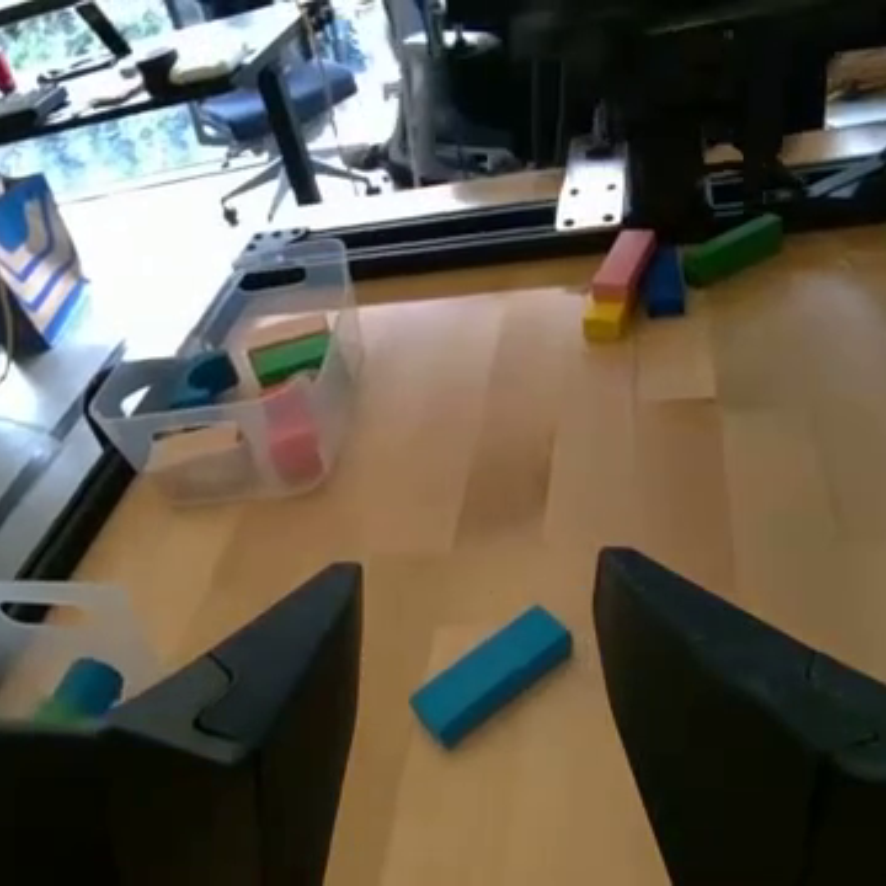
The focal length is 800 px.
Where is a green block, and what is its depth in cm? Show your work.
Position in the image: (754, 242)
Endpoints: (684, 275), (782, 228)
Size in the image = √((782 − 684)² + (275 − 228)²) = 109 px
Real size ≈ 7.9 cm
Depth = focal length × real size ÷ size in the image = 800 × 7.9 ÷ 109 = 58.0 cm
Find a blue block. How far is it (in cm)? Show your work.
Position in the image: (525, 650)
Endpoints: (427, 725), (557, 623)
Size in the image = √((557 − 427)² + (725 − 623)²) = 165 px
Real size ≈ 7.4 cm
Depth = focal length × real size ÷ size in the image = 800 × 7.4 ÷ 165 = 35.9 cm
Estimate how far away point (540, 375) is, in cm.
53.0
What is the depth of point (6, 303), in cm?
268.7
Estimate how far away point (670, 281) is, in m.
0.549
